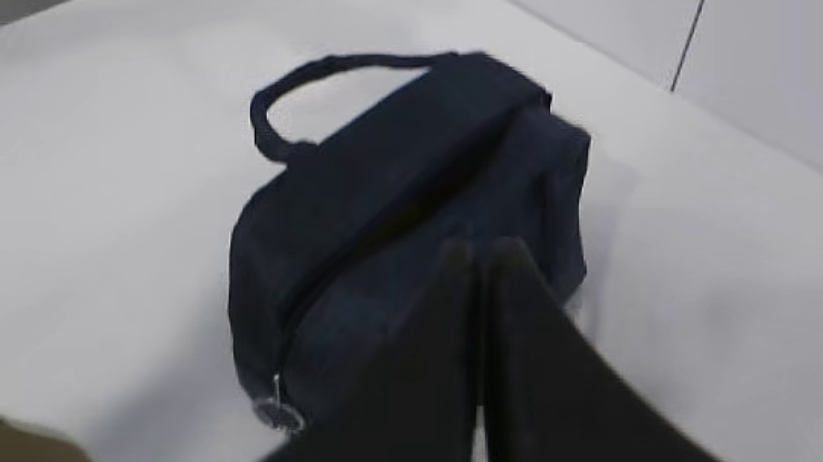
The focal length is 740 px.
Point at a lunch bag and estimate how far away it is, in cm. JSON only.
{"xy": [381, 194], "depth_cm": 39.3}
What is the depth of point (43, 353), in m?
0.511
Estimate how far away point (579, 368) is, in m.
0.081
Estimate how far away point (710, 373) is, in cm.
53.6
